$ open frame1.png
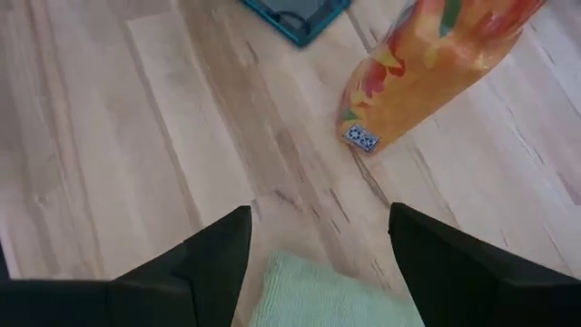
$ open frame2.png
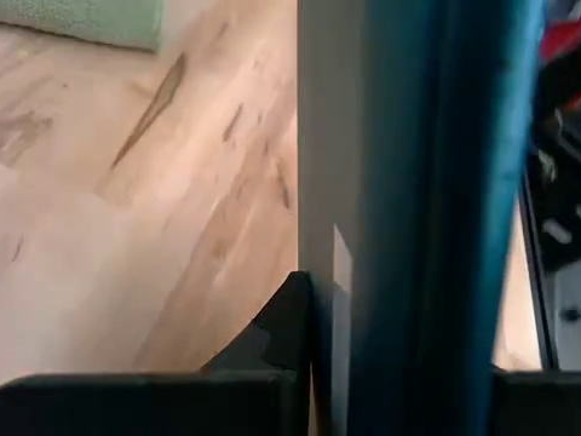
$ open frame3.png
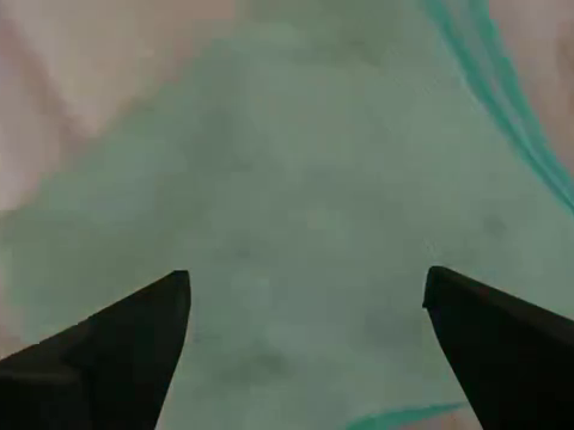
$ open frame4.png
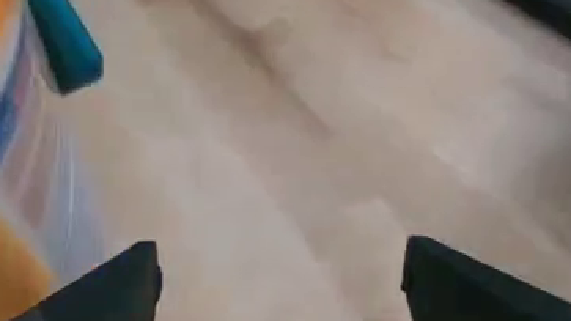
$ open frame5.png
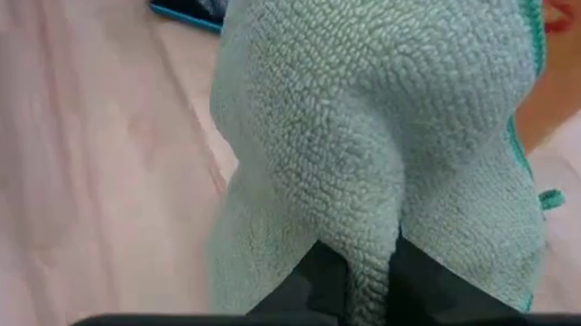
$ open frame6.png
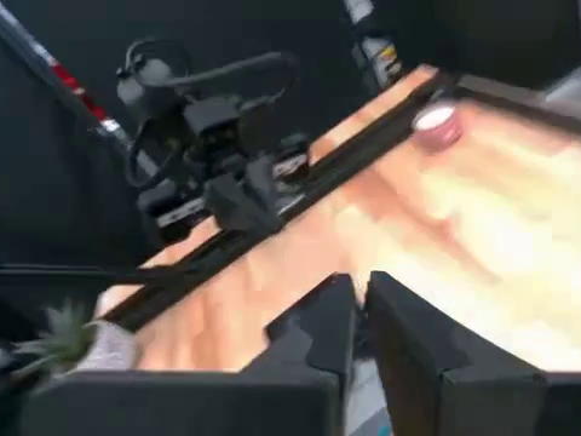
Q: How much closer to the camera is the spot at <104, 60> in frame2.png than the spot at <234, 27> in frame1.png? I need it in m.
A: 0.093 m
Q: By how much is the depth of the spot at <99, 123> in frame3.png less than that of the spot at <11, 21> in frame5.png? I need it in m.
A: 0.136 m
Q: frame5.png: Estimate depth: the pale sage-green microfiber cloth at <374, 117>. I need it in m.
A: 0.081 m
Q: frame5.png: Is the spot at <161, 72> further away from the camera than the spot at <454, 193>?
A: yes
